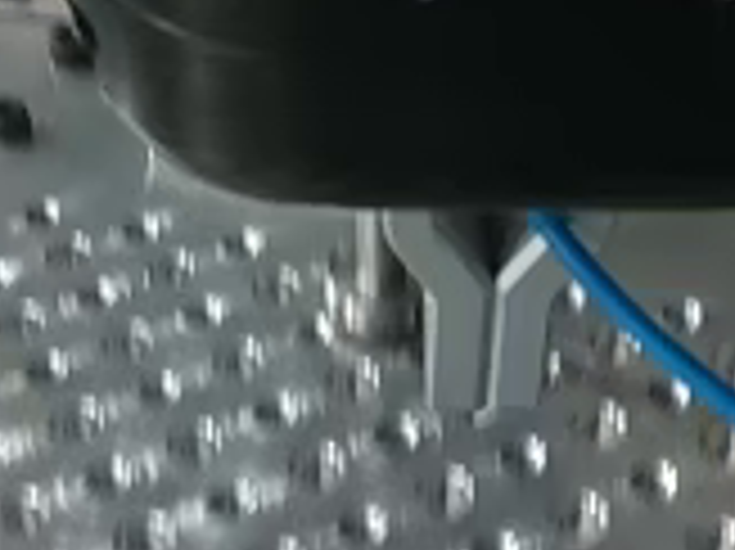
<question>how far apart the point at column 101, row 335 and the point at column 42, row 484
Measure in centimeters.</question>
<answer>~3.4 centimeters</answer>
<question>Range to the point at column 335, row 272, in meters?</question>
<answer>~0.248 meters</answer>
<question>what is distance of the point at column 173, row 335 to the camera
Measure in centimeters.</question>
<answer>~23.7 centimeters</answer>
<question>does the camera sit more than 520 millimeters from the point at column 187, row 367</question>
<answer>no</answer>
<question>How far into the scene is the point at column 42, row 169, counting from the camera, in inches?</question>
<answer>~10.9 inches</answer>
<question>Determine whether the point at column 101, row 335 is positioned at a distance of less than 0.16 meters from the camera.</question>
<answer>no</answer>
